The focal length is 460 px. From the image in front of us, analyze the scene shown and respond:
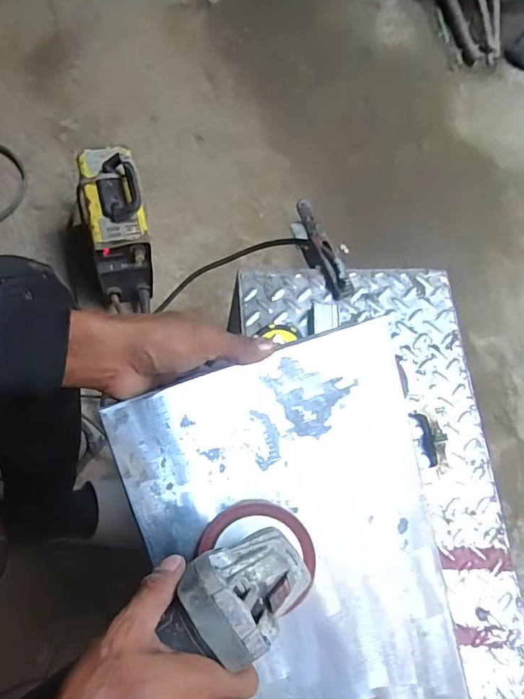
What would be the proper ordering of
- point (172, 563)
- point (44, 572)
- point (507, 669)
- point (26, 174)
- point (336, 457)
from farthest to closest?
point (26, 174)
point (44, 572)
point (507, 669)
point (336, 457)
point (172, 563)

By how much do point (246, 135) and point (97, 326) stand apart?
1.09m

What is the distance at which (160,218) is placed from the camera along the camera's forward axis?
1.10 meters

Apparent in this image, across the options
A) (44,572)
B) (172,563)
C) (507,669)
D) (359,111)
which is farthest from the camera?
(359,111)

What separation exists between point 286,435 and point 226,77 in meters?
1.20

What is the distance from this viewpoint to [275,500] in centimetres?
38.0

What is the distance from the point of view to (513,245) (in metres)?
1.23

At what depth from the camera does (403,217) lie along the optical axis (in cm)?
128.8

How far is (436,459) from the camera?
58.9 cm

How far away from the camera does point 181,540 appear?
34.9cm

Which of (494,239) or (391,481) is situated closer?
(391,481)

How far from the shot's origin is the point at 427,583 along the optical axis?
0.43m

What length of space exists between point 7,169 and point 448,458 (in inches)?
43.10

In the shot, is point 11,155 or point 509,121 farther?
point 509,121

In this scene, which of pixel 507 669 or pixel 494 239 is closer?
pixel 507 669

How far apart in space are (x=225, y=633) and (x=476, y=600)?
1.278 ft

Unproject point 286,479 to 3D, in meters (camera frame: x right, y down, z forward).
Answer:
(0.020, 0.115, 0.386)

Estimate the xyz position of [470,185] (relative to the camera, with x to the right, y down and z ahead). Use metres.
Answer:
(0.471, -0.349, 1.304)

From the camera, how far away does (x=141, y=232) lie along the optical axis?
2.864 ft

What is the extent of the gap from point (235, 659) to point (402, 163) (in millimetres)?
1282

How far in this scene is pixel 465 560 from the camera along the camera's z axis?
53.6cm

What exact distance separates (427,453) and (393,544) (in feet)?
0.67

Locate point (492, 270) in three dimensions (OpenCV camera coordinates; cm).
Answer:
(50.3, -14.7, 120.8)
